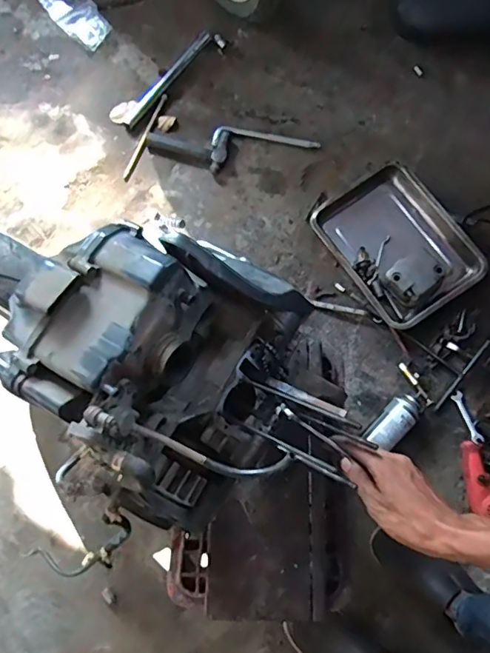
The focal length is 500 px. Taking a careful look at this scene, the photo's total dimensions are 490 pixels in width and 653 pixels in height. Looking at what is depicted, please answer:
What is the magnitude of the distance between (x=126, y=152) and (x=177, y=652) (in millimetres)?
1116

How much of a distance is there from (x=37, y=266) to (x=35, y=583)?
78.1 centimetres

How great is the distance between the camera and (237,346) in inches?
24.83

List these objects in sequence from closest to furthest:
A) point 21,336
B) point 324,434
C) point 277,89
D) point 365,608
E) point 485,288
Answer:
point 21,336
point 324,434
point 365,608
point 485,288
point 277,89

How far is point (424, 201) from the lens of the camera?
1159 mm

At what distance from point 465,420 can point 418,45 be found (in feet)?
3.119

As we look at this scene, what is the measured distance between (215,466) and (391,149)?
3.450 feet

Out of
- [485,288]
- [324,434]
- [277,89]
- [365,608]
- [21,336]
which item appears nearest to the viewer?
[21,336]

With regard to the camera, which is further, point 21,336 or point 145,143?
point 145,143

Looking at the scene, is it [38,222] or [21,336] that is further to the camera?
[38,222]

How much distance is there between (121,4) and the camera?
135.5cm

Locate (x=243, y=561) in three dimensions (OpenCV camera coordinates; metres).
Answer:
(-0.003, 0.353, 0.750)

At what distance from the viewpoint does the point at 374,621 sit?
0.988 metres

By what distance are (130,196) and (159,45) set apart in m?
0.484

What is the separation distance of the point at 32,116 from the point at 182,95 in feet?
1.237

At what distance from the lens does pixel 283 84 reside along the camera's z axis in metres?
1.284

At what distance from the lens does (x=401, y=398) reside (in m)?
1.047

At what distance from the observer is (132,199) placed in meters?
1.217

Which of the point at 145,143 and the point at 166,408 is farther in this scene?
the point at 145,143

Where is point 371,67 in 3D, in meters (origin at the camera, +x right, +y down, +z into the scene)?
(0.339, -0.691, 1.336)

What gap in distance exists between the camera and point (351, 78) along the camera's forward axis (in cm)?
126.4

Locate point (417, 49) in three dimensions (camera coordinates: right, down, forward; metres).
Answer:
(0.444, -0.716, 1.290)

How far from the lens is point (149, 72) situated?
127.1cm
